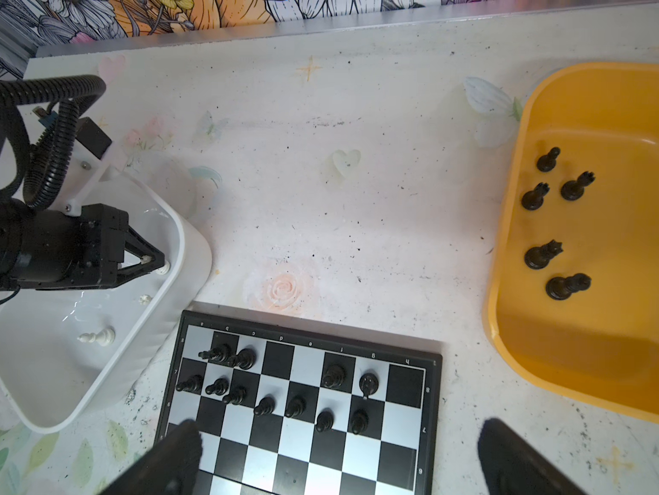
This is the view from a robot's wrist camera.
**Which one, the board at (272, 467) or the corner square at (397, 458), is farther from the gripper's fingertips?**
the board

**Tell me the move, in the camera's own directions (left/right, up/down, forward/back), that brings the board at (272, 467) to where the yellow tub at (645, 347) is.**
0.323 m to the right, 0.115 m up, 0.033 m back

